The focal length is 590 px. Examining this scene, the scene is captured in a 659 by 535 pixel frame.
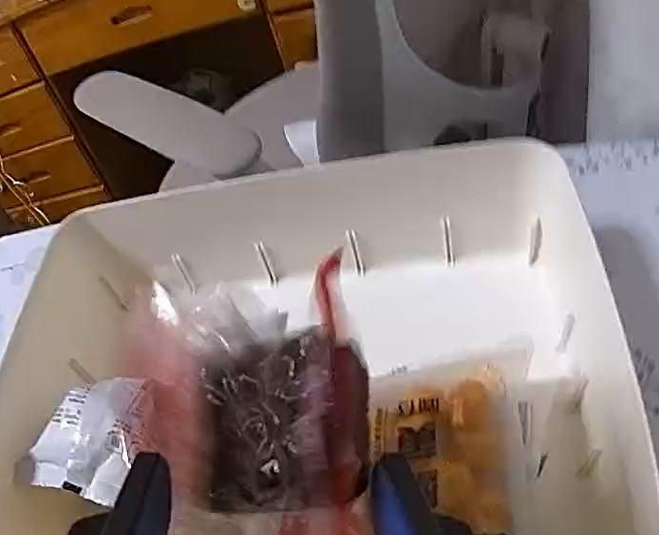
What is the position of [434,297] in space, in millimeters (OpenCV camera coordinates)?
(67, 19, 367)

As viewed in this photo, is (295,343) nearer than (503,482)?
Yes

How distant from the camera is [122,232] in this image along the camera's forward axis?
1.236ft

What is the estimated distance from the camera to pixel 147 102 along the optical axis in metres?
0.540

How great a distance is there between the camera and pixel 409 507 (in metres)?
0.093

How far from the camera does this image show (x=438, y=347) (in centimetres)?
34.2

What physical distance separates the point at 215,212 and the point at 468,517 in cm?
24.2

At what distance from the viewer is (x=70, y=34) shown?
1028 millimetres

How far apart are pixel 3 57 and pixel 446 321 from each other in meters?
1.136

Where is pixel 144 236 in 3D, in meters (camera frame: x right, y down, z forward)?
(-0.123, -0.022, 0.379)

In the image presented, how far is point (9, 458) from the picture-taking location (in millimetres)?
273

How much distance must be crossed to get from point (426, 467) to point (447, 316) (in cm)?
15.1

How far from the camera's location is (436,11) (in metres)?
0.480

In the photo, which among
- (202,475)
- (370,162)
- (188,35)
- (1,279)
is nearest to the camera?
(202,475)

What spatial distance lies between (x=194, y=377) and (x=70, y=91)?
1.245m

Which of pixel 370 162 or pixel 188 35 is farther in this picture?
pixel 188 35

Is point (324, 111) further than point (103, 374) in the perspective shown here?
Yes

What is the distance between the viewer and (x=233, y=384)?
121mm

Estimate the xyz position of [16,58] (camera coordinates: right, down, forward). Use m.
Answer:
(-0.646, -0.458, 1.057)

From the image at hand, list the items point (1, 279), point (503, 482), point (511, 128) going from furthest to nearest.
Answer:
point (511, 128), point (1, 279), point (503, 482)

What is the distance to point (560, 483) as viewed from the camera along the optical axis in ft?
0.884

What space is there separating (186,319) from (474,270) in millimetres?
273

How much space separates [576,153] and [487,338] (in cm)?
19.3
